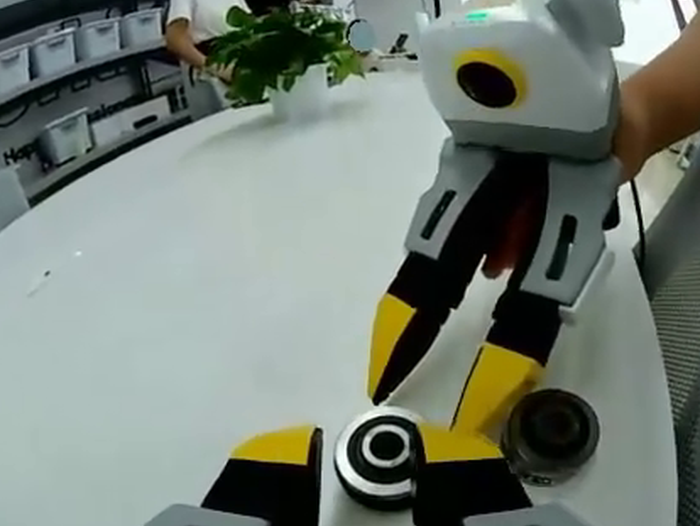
the potted plant located at (276,46) further from lens than point (355,317) -> Yep.
Depth estimate for point (643,376), please. Answer in m. -> 0.139 metres.
Is the wheel located at (382,457) less than 0.07 metres from the camera? -> Nope.
Compute the depth of point (678,227) in camera coordinates. Answer in m. -> 0.189 metres.
Which lies at a shorter distance from the camera: point (112,411) or point (518,104)? -> Point (518,104).
For this image, is point (357,518) less than 0.05 metres away from the camera? -> Nope.
